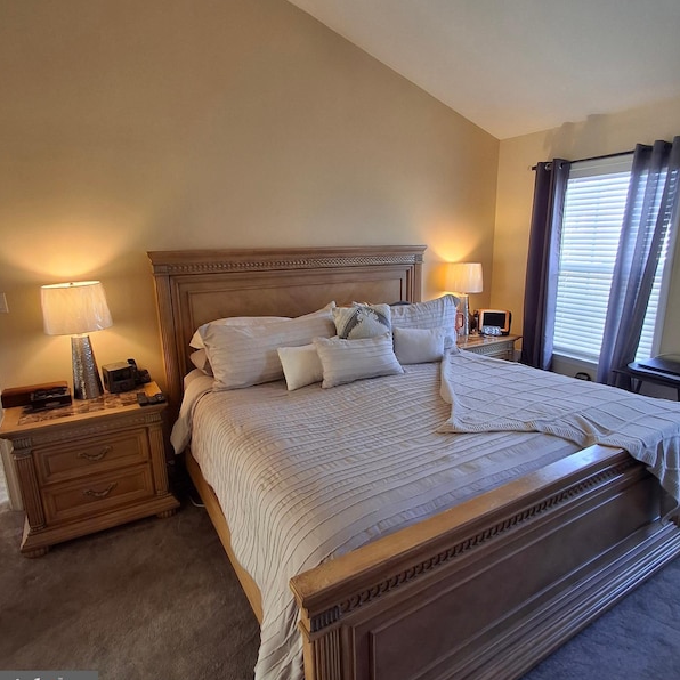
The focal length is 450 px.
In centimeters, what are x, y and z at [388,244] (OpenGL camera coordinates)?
(38, 74, -349)

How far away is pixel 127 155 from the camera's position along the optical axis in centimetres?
252

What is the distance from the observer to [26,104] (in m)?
2.27

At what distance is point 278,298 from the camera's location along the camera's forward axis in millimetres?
3037

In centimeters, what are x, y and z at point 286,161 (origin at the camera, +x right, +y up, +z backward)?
(-35, 118, -296)

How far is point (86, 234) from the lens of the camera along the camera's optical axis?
2.50 m

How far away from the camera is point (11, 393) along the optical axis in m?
2.33

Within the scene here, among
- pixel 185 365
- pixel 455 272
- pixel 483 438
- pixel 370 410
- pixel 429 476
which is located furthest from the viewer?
pixel 455 272

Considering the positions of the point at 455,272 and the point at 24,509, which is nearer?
the point at 24,509

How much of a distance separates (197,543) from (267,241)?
6.08ft

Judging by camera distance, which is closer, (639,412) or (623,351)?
(639,412)

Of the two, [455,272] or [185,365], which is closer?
[185,365]

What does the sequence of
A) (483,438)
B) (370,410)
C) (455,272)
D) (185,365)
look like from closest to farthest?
(483,438) < (370,410) < (185,365) < (455,272)

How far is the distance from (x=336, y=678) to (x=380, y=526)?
0.38m

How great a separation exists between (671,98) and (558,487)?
2.70 meters

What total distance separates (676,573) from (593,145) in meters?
2.74

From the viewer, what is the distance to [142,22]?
96.1 inches

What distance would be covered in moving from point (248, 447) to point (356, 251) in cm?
193

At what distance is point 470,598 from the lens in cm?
136

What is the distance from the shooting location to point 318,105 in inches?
118

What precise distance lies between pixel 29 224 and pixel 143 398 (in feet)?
3.56

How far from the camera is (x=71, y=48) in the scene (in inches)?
91.1

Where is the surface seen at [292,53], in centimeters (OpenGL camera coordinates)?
(-30, 182, -287)
